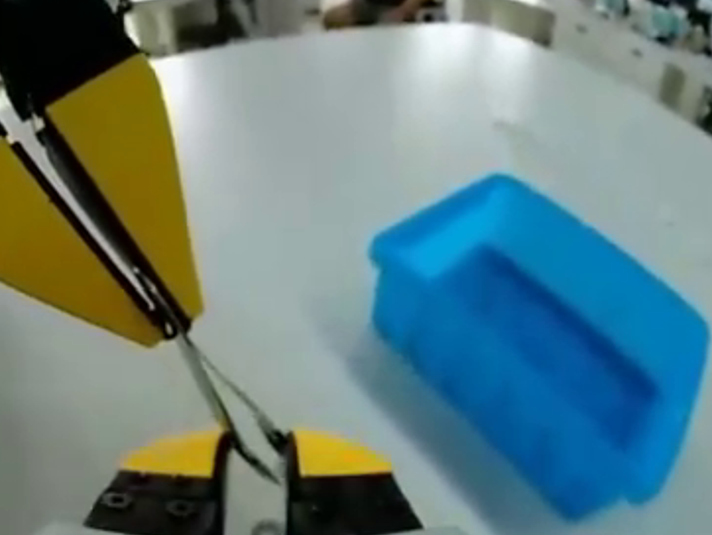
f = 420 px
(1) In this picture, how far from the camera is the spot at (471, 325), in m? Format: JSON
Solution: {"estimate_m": 0.163}
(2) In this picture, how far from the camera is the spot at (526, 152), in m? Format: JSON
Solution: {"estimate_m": 0.399}
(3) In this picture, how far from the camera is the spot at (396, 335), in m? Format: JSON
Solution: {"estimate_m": 0.207}
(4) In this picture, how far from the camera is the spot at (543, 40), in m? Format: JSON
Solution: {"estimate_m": 2.951}
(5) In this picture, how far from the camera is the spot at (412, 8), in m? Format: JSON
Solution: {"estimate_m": 1.757}
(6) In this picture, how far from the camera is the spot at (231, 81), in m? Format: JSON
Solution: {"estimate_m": 0.486}
